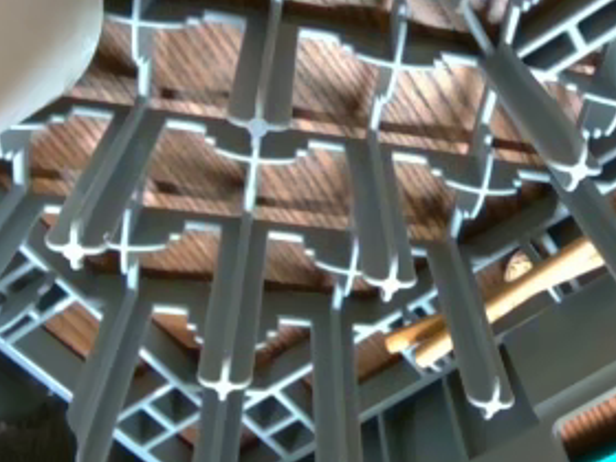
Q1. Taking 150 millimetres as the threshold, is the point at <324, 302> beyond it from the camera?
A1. yes

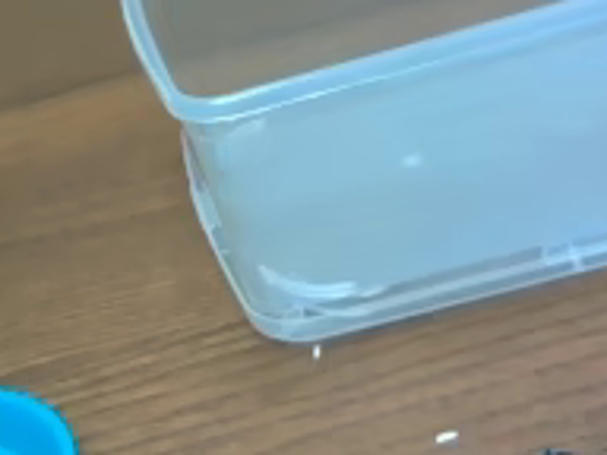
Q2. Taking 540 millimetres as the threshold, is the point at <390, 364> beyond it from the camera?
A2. no

